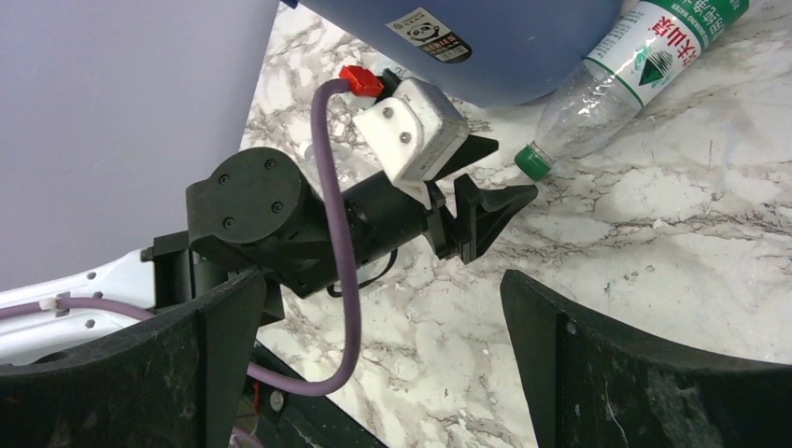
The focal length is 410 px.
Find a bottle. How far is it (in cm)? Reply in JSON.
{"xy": [664, 33], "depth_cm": 29.1}
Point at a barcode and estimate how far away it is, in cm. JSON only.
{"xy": [460, 50], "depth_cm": 29.4}
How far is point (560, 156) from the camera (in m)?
0.37
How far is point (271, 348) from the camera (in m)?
0.63
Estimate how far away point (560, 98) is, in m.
0.35
